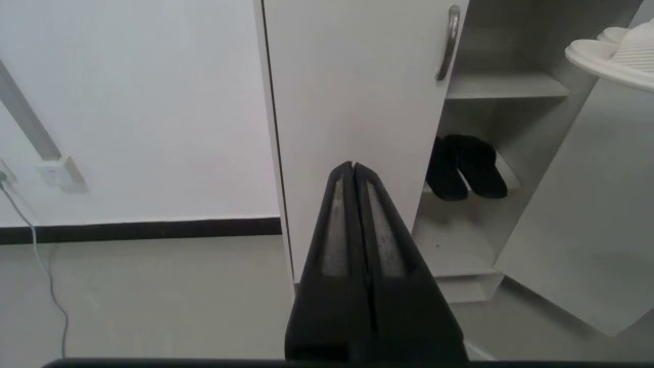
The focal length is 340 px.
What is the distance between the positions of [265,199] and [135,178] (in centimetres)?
35.3

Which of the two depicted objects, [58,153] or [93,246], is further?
[93,246]

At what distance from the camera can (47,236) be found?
40.16 inches

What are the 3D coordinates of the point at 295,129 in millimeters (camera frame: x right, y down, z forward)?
(-44, -87, 503)

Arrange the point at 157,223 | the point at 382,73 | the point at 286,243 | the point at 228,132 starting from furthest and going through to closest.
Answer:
1. the point at 157,223
2. the point at 228,132
3. the point at 286,243
4. the point at 382,73

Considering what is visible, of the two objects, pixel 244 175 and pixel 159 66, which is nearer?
pixel 159 66

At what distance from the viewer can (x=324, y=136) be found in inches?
20.37

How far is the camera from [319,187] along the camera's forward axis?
1.909ft

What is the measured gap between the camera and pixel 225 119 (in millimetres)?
806

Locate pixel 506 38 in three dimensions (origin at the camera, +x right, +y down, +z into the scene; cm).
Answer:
(39.6, -32.5, 72.8)

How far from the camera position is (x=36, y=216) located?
38.37 inches

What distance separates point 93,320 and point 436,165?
956 mm

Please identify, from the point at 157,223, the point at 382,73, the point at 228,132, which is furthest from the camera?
the point at 157,223

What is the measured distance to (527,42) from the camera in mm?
692

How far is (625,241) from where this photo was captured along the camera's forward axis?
0.590 meters

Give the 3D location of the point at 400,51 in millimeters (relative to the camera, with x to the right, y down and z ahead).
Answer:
(99, -180, 443)

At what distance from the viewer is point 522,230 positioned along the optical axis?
0.708 metres

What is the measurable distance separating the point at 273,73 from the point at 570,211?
596 millimetres

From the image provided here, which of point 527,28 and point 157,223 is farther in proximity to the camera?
point 157,223

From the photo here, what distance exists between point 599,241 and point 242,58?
2.590 feet

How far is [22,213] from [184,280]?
0.507 meters

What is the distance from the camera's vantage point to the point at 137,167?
0.883 metres

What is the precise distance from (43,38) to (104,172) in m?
0.338
